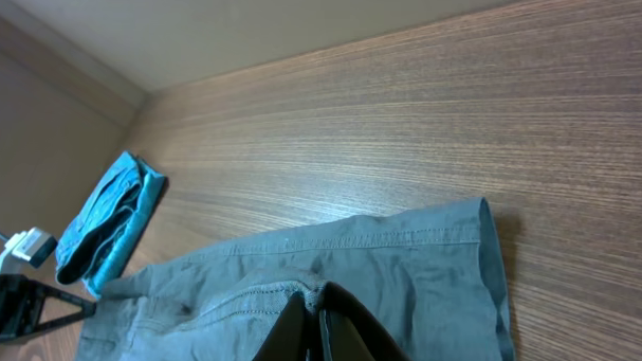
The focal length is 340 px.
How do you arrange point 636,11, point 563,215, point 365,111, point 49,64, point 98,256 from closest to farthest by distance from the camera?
point 563,215 → point 636,11 → point 365,111 → point 98,256 → point 49,64

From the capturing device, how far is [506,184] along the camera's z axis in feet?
0.769

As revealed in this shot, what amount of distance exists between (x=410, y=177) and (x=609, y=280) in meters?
0.140

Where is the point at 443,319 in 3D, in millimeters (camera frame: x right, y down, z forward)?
(75, 85, 211)

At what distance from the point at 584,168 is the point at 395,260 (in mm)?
130

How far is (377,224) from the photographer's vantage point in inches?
10.47

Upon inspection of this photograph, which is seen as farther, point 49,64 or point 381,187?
point 49,64

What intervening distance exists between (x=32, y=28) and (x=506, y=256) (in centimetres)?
98.9

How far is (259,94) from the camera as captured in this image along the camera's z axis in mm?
508

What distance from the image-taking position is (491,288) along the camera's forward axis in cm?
20.5

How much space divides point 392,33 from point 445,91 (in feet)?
0.390

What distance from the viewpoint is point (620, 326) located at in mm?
171

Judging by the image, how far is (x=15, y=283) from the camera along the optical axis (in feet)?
1.213

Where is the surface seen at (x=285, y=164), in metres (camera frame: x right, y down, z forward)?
(-0.042, -0.018, 0.396)

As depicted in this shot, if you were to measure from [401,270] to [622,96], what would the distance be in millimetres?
175

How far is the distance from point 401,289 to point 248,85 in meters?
0.422

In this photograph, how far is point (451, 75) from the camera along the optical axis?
0.304 metres

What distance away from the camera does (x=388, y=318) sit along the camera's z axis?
8.95 inches

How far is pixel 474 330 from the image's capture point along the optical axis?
198 mm

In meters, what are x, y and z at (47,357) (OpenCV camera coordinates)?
(-0.470, 0.303, 0.570)

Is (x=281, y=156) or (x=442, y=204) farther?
(x=281, y=156)

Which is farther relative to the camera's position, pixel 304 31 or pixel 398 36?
pixel 304 31

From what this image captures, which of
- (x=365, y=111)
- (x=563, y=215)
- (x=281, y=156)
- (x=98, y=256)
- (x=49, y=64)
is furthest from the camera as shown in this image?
(x=49, y=64)
